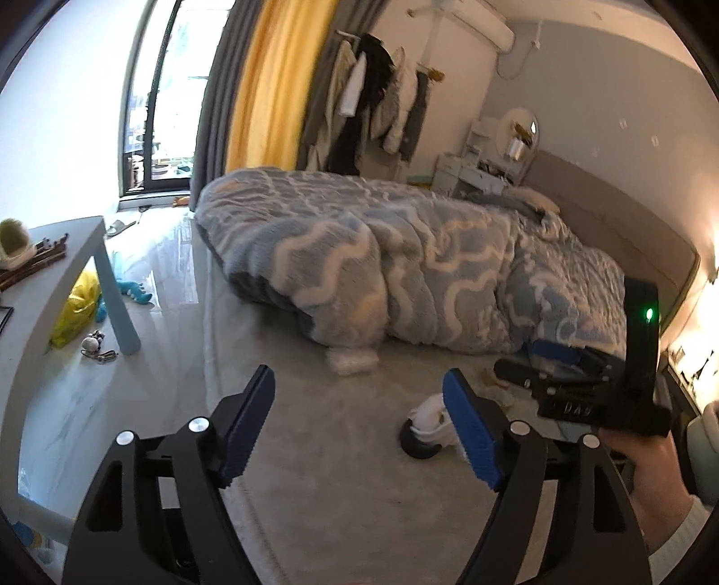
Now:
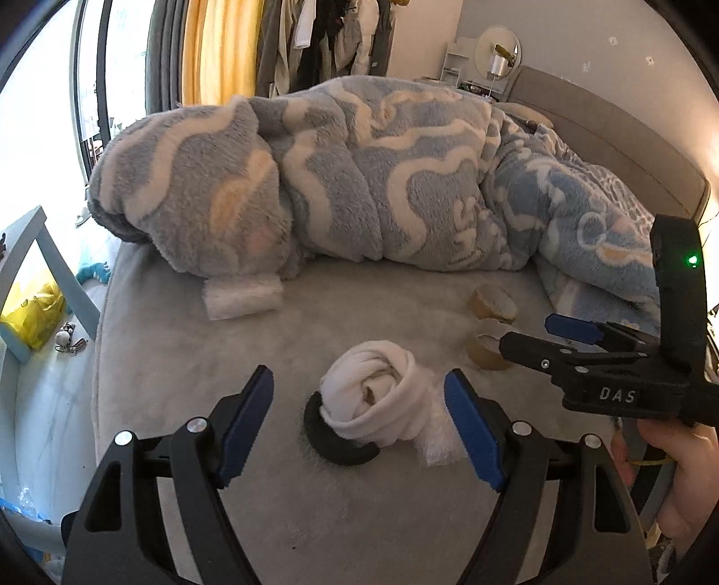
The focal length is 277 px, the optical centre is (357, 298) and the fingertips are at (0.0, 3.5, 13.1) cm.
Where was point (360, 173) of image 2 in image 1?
[429, 290]
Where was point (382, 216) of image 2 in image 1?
[439, 320]
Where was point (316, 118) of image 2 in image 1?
[407, 248]
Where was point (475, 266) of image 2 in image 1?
[486, 350]
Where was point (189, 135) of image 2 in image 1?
[346, 257]
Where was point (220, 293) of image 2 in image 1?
[344, 358]
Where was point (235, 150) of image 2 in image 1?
[372, 274]
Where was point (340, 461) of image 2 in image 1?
[419, 456]
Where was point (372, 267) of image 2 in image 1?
[423, 348]
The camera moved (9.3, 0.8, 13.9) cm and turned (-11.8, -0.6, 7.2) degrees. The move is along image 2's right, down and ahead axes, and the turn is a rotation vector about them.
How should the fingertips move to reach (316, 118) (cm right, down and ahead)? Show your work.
Match in image 1: (407, 248)
Lens distortion: too large to triangulate
Depth by eye ≈ 20.3 cm
Right of the camera ≈ -3.5 cm
Down from the camera ≈ -15.7 cm
From the fingertips = (right, down, depth) - fingertips = (-3.5, -15.7, 20.3) - (0.0, 3.5, 13.1) = (-3.5, -19.2, 7.2) cm
Is that point where the fingertips would close? no
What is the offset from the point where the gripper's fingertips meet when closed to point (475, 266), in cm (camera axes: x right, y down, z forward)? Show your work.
Match in image 1: (486, 350)
Lens distortion: too large to triangulate
Depth by eye ≈ 30.3 cm
Right of the camera ≈ 14.0 cm
Down from the camera ≈ -3.8 cm
From the fingertips = (right, down, depth) - fingertips = (14.0, -3.8, 30.3) - (0.0, 3.5, 13.1) = (14.0, -7.3, 17.2) cm
Is that point where the fingertips would close? no
